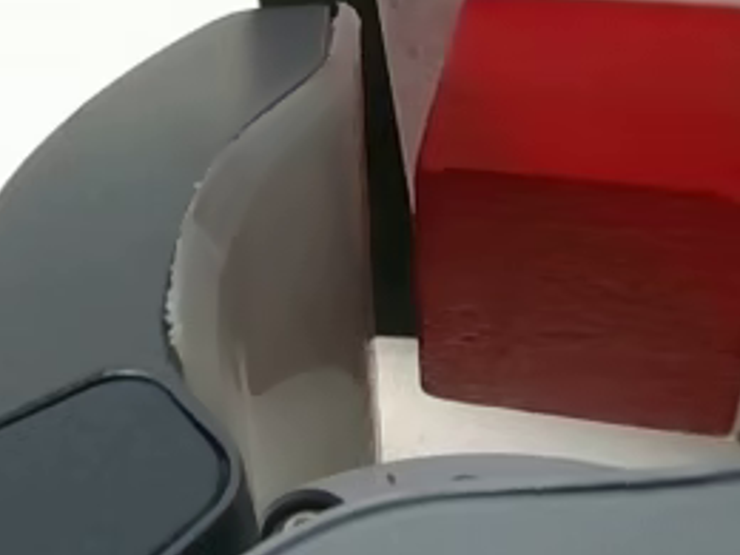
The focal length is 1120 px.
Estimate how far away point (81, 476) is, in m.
0.069
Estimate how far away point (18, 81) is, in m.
0.187
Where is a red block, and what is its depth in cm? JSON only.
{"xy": [596, 166], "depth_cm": 12.5}
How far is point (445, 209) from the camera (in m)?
0.130
